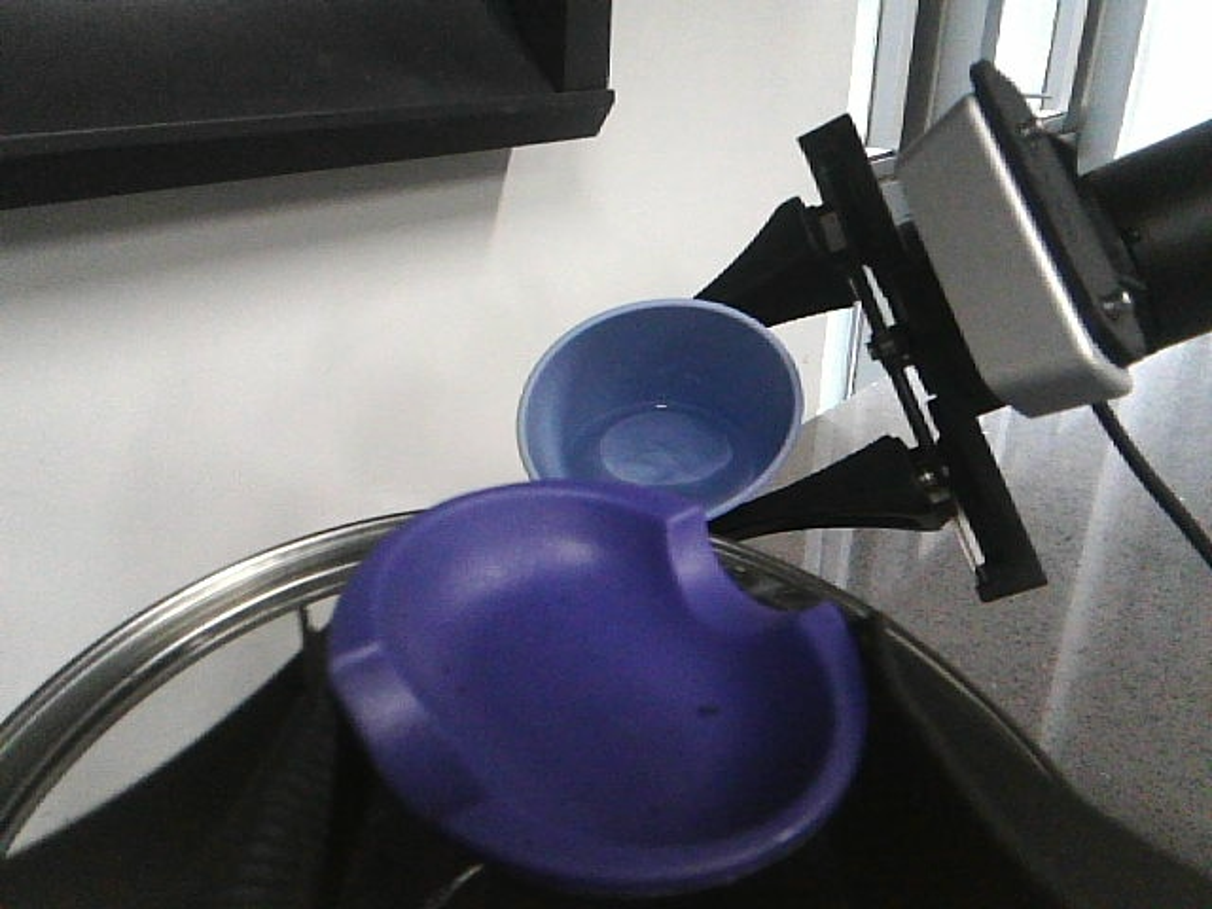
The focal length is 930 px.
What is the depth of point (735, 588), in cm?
11.0
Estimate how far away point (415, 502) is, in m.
0.54
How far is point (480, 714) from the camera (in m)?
0.10
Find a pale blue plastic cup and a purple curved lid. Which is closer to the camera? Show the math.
Pale blue plastic cup: pixel (675, 396), depth: about 32.5 cm
Purple curved lid: pixel (561, 682), depth: about 10.2 cm
Comparison: 10.2 < 32.5
Answer: purple curved lid
